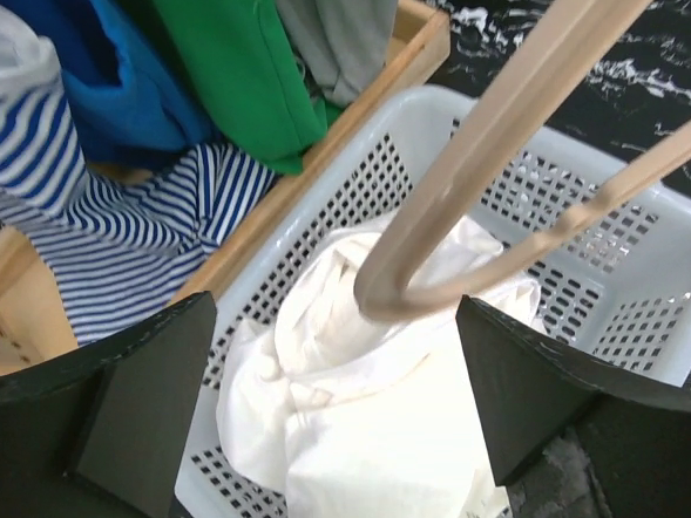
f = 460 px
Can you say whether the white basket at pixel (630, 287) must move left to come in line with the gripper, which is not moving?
yep
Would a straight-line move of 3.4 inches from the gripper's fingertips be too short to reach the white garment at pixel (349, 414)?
yep
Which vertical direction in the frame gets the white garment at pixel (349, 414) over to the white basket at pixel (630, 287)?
up
